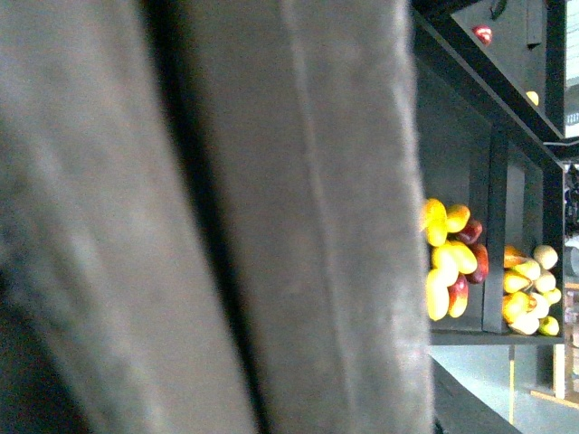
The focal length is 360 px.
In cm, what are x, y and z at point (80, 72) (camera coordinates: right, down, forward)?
(-3.9, -2.8, 6.6)

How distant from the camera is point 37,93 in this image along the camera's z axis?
0.065m

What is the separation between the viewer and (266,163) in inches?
3.03

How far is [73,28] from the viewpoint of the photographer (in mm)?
66

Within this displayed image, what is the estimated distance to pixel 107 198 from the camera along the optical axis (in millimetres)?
70

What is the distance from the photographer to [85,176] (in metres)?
0.069

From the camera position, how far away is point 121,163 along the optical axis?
0.234 feet

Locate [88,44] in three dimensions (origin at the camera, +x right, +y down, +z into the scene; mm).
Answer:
(-38, -33, 67)

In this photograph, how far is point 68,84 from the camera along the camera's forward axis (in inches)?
2.59

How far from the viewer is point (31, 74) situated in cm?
6.4

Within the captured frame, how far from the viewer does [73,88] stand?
66mm

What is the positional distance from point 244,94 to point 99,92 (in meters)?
0.028

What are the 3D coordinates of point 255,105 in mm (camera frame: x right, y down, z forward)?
(-7, -24, 74)

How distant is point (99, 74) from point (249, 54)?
29mm

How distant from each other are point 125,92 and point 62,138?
0.015 m
